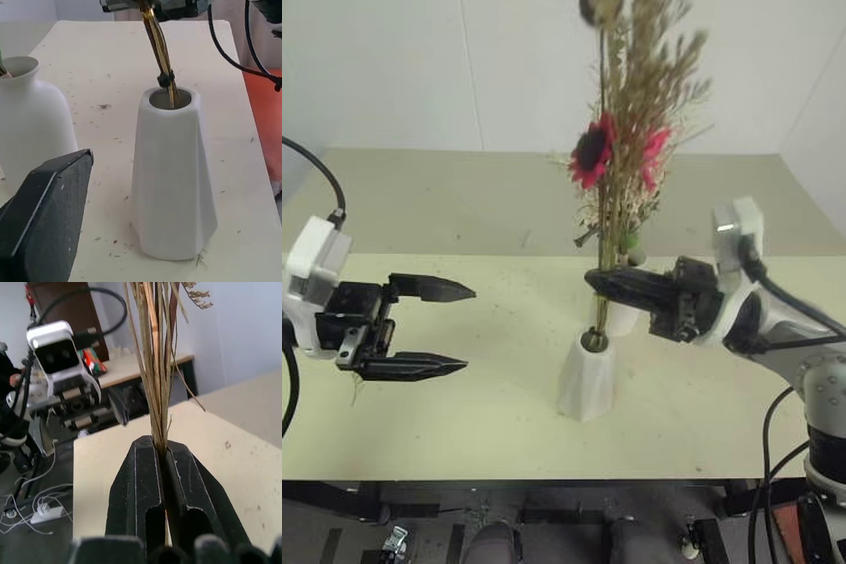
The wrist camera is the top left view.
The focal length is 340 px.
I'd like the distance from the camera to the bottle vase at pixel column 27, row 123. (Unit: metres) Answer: 0.290 metres.
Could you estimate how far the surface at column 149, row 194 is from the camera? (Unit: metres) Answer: 0.251 metres.
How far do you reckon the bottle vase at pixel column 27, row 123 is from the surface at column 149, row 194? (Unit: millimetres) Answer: 121 millimetres.
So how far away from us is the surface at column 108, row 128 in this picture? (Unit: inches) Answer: 17.4 inches.
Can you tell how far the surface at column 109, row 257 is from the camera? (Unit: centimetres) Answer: 29.4 centimetres.
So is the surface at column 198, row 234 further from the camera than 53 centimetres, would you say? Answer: Nope.
